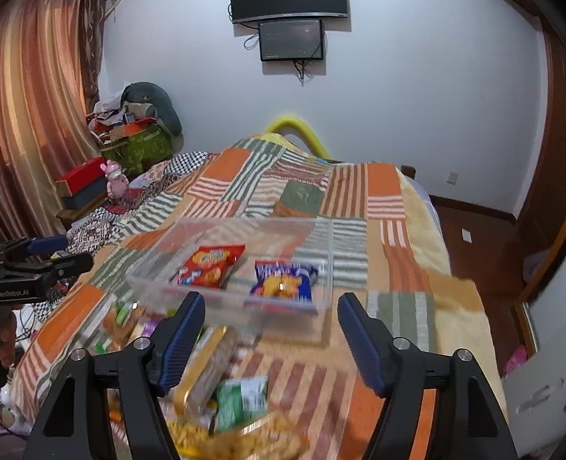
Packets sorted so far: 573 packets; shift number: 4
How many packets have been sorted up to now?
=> 573 packets
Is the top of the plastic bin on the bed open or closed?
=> Open
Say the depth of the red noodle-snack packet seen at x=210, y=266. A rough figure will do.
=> 13 inches
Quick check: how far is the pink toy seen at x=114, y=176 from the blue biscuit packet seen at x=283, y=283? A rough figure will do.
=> 43 inches
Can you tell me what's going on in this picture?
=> Two dark gripper fingers reach over a bed where a plastic bin holds a couple of packets and more packets lie in front of it.
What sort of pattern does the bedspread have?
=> It has a patchwork of striped and plain blocks in orange, green, cream and other tones.
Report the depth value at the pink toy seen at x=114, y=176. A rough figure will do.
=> 36 inches
